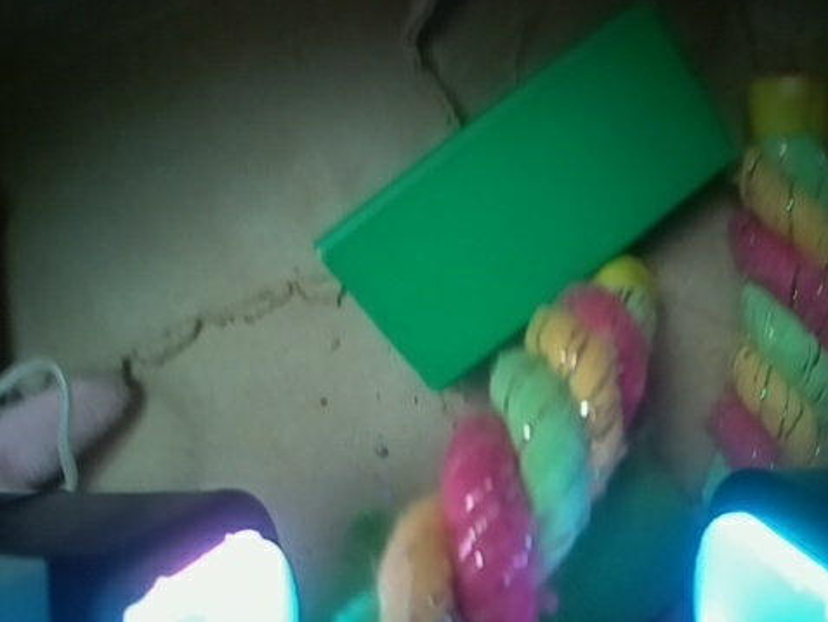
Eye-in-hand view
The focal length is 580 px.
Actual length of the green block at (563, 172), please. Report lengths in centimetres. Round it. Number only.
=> 6
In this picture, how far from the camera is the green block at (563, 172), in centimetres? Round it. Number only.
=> 9
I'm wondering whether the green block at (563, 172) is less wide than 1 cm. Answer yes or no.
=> No
